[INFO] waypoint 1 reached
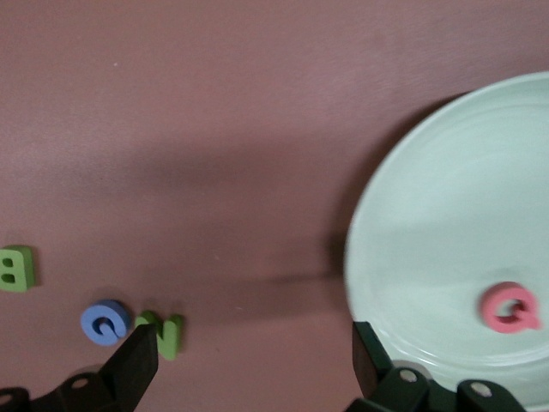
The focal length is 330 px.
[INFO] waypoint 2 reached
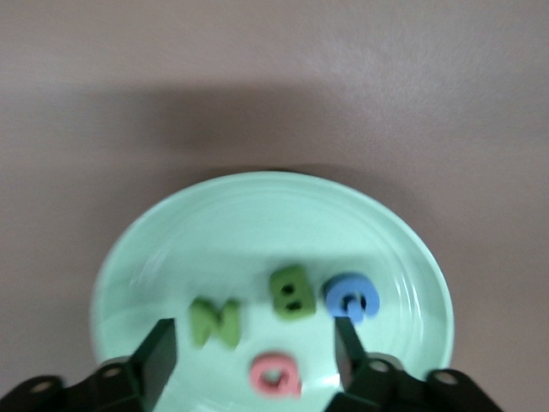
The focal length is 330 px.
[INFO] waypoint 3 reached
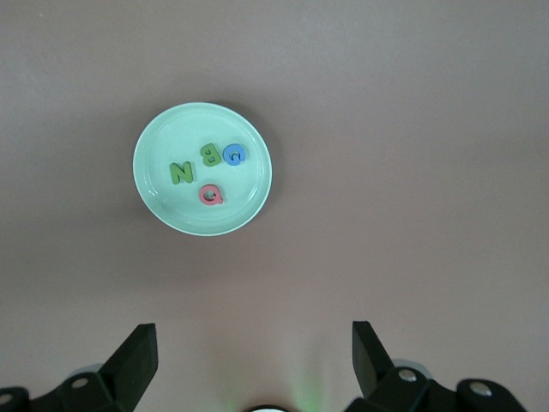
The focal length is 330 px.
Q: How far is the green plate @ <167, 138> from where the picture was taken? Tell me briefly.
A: About 47.9 cm.
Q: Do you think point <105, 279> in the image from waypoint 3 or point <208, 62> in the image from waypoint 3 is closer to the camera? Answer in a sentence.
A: Point <208, 62> in the image from waypoint 3 is closer.
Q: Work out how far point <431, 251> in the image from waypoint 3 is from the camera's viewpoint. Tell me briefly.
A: Depth: 57.1 cm.
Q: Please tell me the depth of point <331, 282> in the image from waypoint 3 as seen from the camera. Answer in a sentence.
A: I'd estimate 58.5 cm.
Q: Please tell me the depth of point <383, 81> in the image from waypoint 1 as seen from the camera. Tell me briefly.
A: About 18.8 cm from the camera.
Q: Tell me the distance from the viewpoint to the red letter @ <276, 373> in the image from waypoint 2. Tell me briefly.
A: Around 21.8 cm.
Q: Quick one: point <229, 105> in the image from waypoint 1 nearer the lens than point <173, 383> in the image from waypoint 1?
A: Yes.
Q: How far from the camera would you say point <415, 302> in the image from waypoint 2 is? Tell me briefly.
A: Roughly 18.9 cm from the viewpoint.
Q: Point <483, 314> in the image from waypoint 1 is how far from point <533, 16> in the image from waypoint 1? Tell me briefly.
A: Straight line: 17.4 cm.
